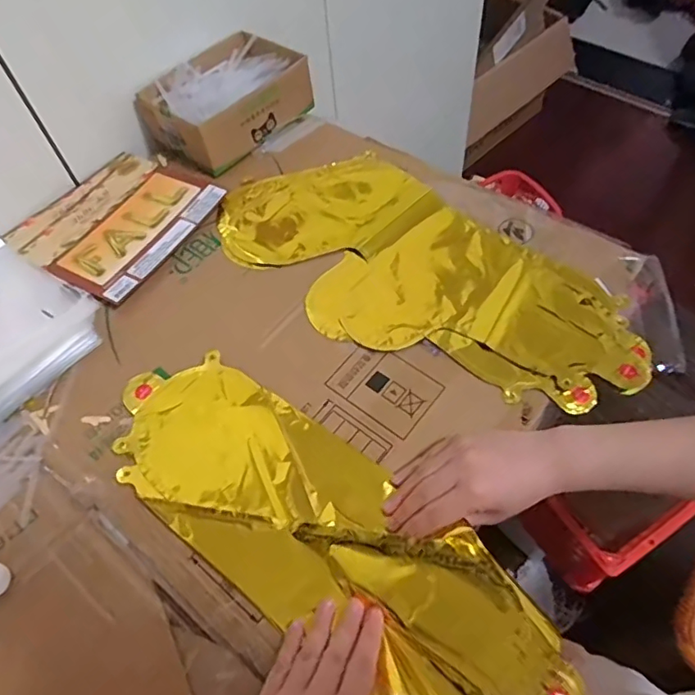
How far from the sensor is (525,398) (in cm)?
48.2

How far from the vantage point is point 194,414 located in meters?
0.485

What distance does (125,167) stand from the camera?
687 millimetres

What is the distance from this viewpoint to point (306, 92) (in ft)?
2.312

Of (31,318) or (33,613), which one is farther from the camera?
(31,318)

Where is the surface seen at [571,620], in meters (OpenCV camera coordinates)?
(0.447, 0.545, 1.085)

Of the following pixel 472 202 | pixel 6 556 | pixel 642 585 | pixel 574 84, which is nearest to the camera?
pixel 6 556

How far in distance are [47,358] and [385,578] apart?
0.378m

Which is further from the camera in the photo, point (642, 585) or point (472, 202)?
point (642, 585)

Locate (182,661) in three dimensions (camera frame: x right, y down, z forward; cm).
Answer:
(-11.8, 22.4, 38.7)

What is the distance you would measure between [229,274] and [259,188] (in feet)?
0.435

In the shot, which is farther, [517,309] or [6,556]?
[517,309]

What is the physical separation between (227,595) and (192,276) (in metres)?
0.328

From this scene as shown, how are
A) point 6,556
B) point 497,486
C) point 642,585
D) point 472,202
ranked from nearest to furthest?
point 497,486 → point 6,556 → point 472,202 → point 642,585

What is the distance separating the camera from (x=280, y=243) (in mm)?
602

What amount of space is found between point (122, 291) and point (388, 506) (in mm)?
354

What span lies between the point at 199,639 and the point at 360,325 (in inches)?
11.53

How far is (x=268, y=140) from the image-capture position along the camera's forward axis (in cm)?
70.4

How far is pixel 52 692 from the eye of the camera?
0.380 m

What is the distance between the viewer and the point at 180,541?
0.429 meters

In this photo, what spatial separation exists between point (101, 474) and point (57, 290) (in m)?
0.209

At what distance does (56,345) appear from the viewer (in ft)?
1.743

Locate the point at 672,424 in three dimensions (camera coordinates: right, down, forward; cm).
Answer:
(24.5, 5.8, 41.0)
